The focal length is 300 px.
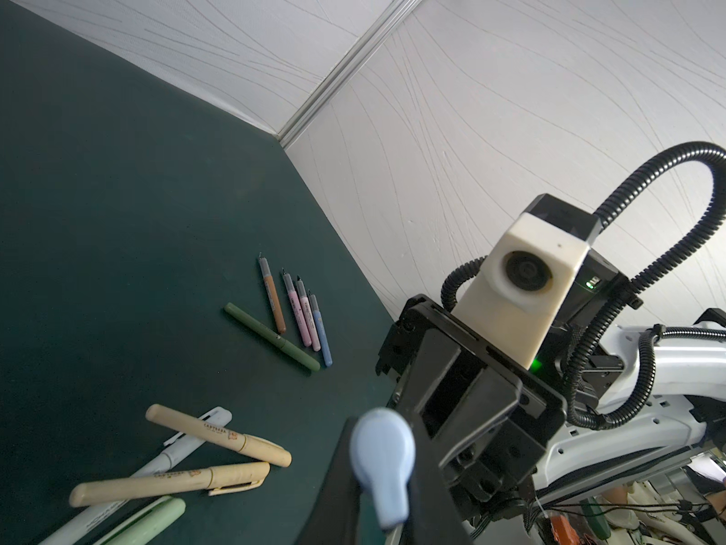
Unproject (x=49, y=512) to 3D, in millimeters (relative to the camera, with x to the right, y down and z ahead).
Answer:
(-174, 124, 182)

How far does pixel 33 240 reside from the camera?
0.248 m

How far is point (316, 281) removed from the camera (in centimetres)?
54.3

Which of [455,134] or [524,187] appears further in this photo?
[455,134]

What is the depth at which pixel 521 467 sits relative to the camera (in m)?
0.161

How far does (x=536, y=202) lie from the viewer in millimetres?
141

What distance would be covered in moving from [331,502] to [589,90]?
795 mm

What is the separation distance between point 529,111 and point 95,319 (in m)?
0.766

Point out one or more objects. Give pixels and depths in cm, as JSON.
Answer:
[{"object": "dark green pen", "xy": [271, 337], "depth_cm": 37.3}]

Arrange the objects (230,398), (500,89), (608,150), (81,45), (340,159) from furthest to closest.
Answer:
(340,159)
(500,89)
(608,150)
(81,45)
(230,398)

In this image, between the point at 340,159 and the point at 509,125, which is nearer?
the point at 509,125

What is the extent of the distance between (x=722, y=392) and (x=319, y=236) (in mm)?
610

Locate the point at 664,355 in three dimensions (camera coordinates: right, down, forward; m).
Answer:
(0.293, 0.075, 0.286)

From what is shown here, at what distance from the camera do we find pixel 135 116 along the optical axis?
1.379ft

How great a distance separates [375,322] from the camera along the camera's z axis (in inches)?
24.83

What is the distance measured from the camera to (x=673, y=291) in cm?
55.6

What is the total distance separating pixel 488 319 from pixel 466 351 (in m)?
0.023

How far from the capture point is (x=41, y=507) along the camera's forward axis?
0.181 m
